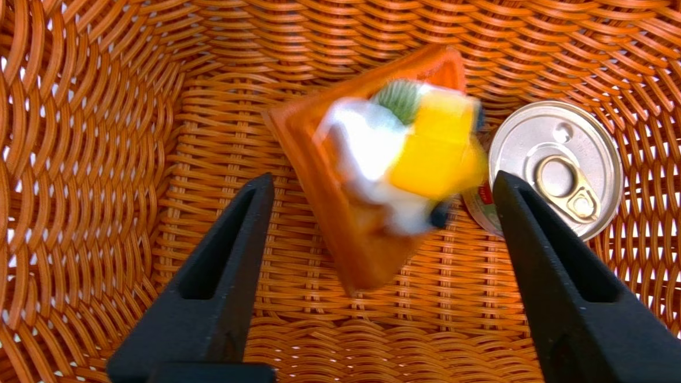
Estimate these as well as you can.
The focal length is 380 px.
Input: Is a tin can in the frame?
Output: yes
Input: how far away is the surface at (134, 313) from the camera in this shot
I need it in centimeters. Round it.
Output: 16 cm
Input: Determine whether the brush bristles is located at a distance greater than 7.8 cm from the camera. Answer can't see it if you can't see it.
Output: can't see it
